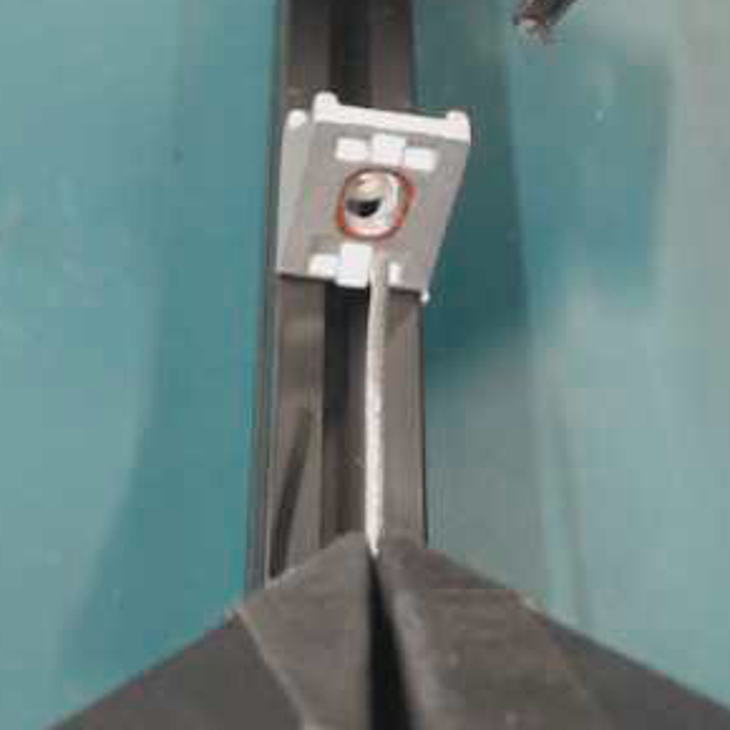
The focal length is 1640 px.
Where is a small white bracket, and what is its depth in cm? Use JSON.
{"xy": [371, 179], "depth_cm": 20.0}
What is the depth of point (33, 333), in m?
0.248
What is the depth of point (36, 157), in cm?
27.0
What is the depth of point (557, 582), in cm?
24.0
